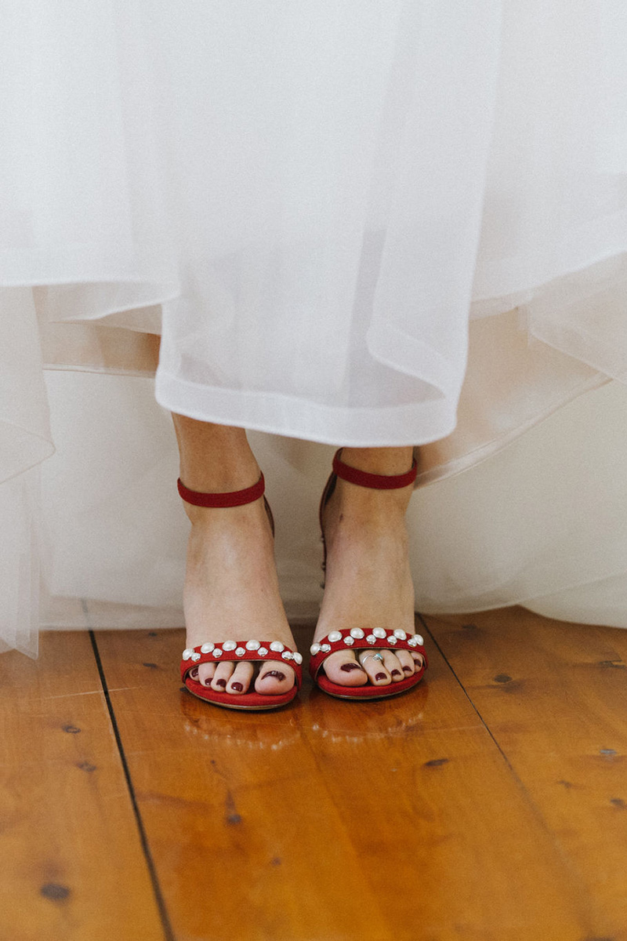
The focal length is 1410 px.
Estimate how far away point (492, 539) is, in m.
1.269
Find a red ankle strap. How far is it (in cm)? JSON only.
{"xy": [222, 497], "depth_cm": 113.5}
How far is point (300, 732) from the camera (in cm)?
104.1
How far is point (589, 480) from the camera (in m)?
1.250
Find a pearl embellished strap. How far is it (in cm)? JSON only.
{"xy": [241, 655], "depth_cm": 109.0}
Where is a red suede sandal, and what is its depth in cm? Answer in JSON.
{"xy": [358, 633], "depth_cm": 111.5}
